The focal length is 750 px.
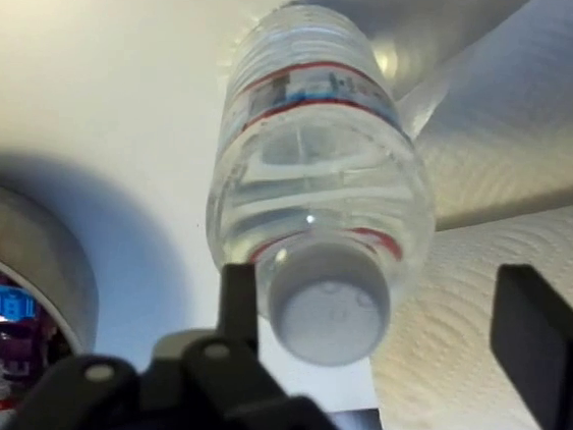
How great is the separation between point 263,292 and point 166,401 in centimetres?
7.5

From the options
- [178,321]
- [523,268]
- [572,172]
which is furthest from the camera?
[178,321]

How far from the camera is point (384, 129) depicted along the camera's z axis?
7.90 inches

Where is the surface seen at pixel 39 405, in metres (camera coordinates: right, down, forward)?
(-0.036, 0.028, 0.107)

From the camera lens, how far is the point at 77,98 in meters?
0.344

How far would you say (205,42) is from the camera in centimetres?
33.2

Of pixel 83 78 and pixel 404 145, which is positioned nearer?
pixel 404 145

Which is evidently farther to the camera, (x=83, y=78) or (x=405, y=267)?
(x=83, y=78)

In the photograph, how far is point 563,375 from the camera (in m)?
0.137

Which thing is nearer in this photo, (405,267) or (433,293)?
(405,267)

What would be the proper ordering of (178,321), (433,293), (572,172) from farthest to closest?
(178,321), (572,172), (433,293)

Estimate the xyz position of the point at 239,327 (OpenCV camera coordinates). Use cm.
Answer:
(-0.9, 2.0, 13.4)

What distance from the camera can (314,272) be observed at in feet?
0.566

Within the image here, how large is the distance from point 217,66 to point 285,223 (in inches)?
6.58

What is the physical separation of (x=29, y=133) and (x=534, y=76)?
23.5 centimetres

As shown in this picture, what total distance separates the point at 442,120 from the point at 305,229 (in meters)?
0.183

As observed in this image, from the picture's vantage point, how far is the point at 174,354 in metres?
0.129

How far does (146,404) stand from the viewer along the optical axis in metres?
0.116

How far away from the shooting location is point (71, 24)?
1.077 feet

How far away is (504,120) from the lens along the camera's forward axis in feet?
1.148

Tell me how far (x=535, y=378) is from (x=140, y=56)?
0.792ft

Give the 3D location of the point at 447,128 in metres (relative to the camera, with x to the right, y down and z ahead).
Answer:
(0.074, -0.040, 0.351)

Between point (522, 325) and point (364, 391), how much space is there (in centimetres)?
28.7
